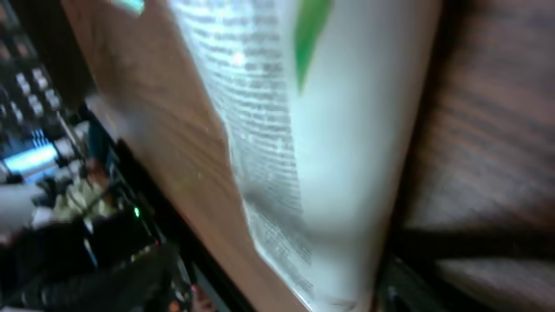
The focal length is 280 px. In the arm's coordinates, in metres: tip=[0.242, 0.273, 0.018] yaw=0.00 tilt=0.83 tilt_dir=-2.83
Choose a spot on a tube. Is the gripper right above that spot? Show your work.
Tube: at (348, 130)
Going straight down, the gripper lands at: (286, 247)
Error right in the image ≈ 0.014 m
Error up in the image ≈ 0.053 m
Image right, in the arm's axes = (cos(yaw), sin(yaw)) = (cos(0.00), sin(0.00)) = (1.000, 0.000)
Image up, in the arm's axes = (-sin(yaw), cos(yaw)) = (0.000, 1.000)
Move = error right × image right + error up × image up = 0.014 × (1.000, 0.000) + 0.053 × (0.000, 1.000) = (0.014, 0.053) m
New position = tip + move = (0.242, 0.273) + (0.014, 0.053) = (0.256, 0.326) m
Length of the move = √(0.014² + 0.053²) = 0.055 m
Lined up (within 0.02 m)? 0.055 ≥ 0.02, so no
